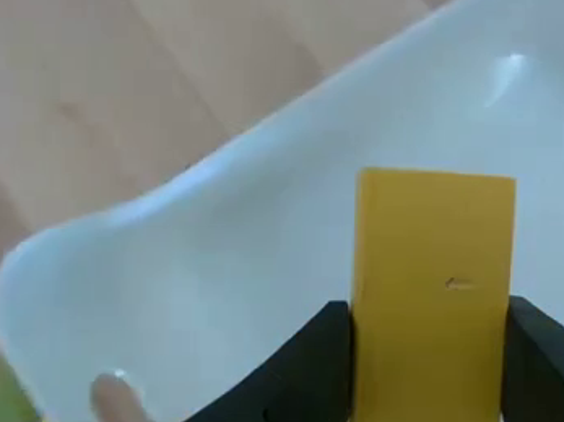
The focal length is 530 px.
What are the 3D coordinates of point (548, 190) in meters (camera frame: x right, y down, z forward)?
(0.096, -0.008, 0.178)

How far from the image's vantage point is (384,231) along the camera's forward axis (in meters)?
0.089

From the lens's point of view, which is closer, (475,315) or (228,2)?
(475,315)

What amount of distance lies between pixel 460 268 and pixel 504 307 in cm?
1.1

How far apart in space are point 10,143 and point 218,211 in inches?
3.70

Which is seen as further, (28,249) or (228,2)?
(28,249)

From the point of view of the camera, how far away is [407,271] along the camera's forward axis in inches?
3.47

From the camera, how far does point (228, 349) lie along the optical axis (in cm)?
21.6

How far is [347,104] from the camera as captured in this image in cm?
19.6

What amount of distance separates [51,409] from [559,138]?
0.236 metres

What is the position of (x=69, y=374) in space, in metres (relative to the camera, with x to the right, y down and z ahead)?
(-0.090, 0.071, 0.239)

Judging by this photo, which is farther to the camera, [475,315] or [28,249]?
[28,249]

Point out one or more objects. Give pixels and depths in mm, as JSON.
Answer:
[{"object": "yellow block", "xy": [433, 314], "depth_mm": 87}]

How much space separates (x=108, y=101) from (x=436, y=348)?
178mm

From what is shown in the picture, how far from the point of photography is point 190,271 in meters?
0.219

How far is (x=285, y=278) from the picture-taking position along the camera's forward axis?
0.681 feet

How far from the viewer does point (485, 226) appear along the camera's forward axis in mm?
87

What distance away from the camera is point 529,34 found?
0.177 m
